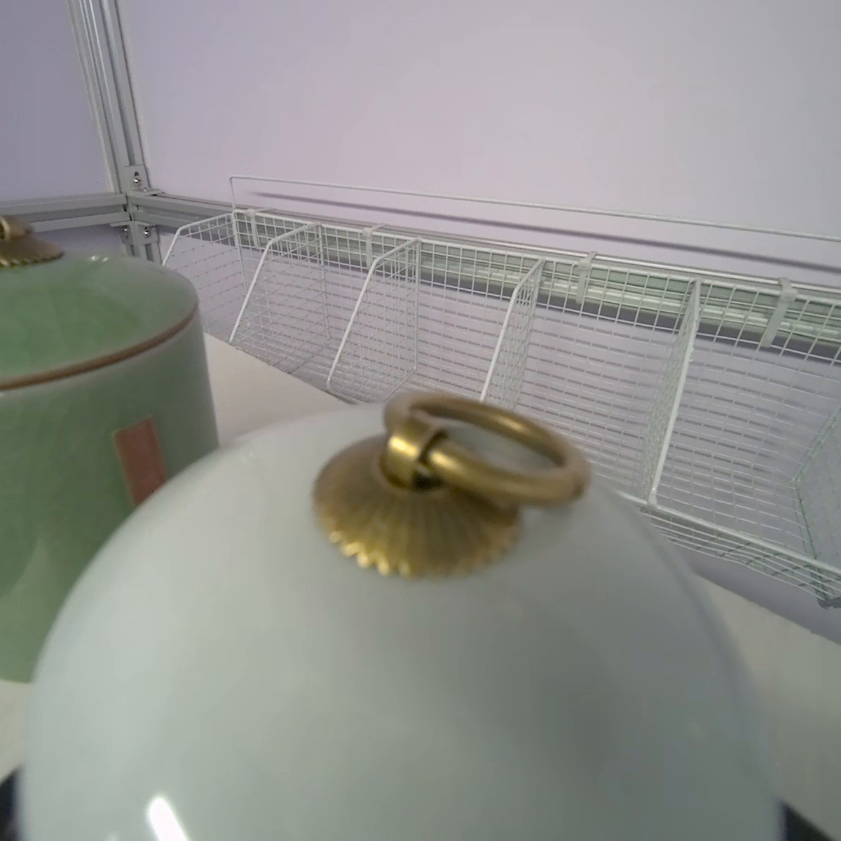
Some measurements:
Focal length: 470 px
How far is the glossy green ceramic canister located at x=1, y=378 from the end effector fingertips?
A: 135 mm
B: 89 mm
B: 89 mm
